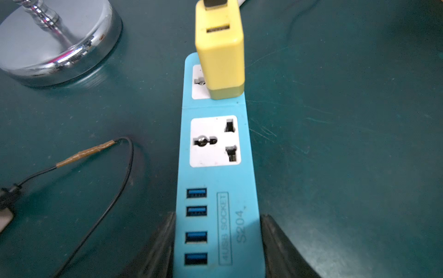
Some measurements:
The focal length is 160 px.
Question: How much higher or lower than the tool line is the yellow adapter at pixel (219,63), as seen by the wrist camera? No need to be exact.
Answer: Jog 8 cm up.

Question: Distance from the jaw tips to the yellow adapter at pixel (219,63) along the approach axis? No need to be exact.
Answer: 3 cm in the pointing direction.

